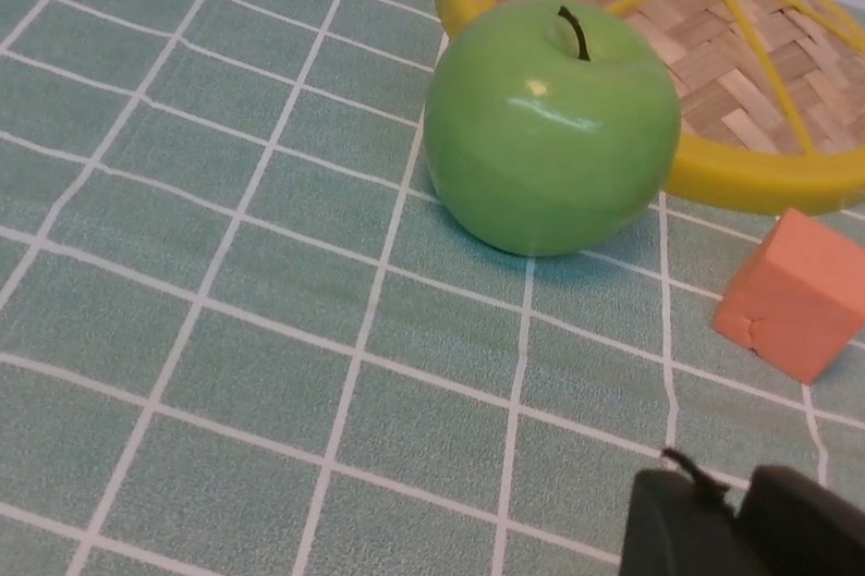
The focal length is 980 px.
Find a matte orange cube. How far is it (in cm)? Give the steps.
Pixel: (799, 301)
Edge pixels: (763, 359), (840, 235)
Size in pixels = √((840 - 763)² + (359 - 235)²) = 146 px
Physical size ≈ 4.7 cm
Distance = focal length × physical size / size in pixels = 980 × 4.7 / 146 = 31.5 cm
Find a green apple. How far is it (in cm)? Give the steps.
Pixel: (552, 107)
Edge pixels: (426, 106), (674, 151)
Size in pixels = √((674 - 426)² + (151 - 106)²) = 252 px
Physical size ≈ 7.6 cm
Distance = focal length × physical size / size in pixels = 980 × 7.6 / 252 = 29.6 cm
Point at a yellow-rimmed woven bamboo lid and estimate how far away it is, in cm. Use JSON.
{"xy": [790, 85], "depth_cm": 40.4}
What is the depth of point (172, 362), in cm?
26.4
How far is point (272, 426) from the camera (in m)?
0.258
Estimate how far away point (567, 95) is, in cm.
28.4
